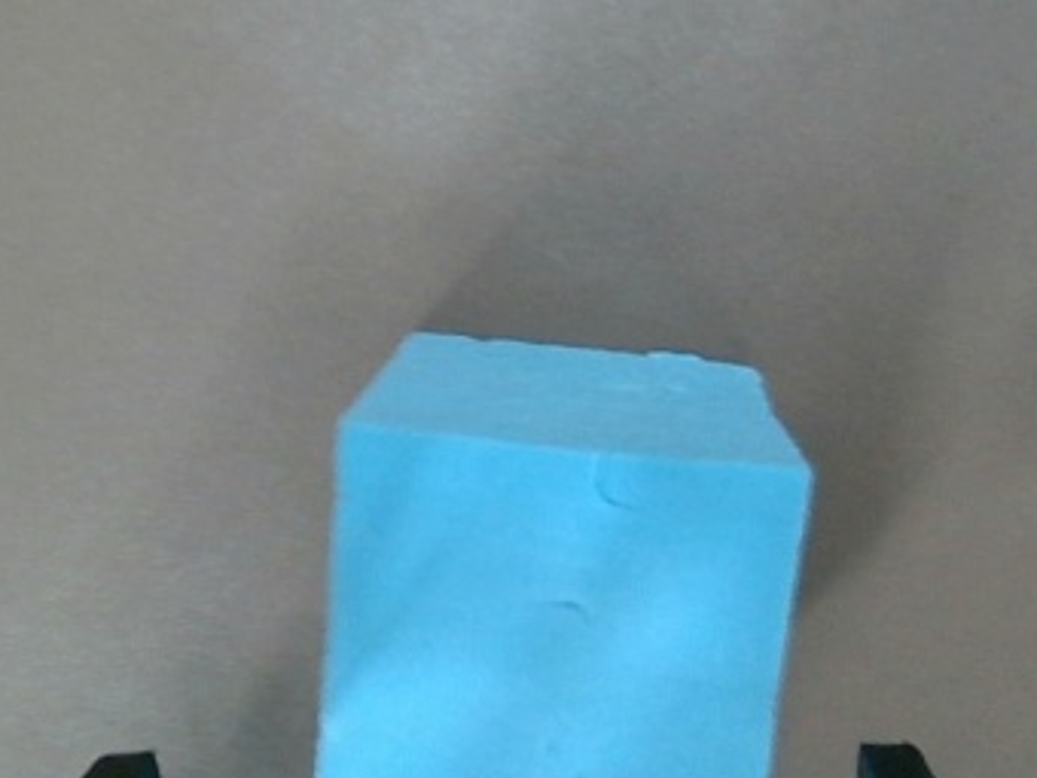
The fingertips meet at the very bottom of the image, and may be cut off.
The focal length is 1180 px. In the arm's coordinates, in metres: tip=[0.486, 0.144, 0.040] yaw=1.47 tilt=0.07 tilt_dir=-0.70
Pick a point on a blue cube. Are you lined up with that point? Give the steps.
Blue cube: pixel (559, 626)
Going straight down, the gripper lands at: (512, 770)
Gap right in the picture ≈ 0.008 m
Gap up in the picture ≈ 0.025 m
Picture right, in the arm's axes = (cos(yaw), sin(yaw)) = (cos(1.47), sin(1.47)) = (0.101, 0.995)
Picture up, in the arm's axes = (-sin(yaw), cos(yaw)) = (-0.995, 0.101)
Move = gap right · picture right + gap up · picture up = 0.008 · (0.101, 0.995) + 0.025 · (-0.995, 0.101) = (-0.024, 0.010) m
Goal = tip + move = (0.486, 0.144) + (-0.024, 0.010) = (0.462, 0.154) m
Distance to move = √((-0.024)² + 0.010²) = 0.026 m
Lined up (within 0.02 m)? 0.026 ≥ 0.02, so no
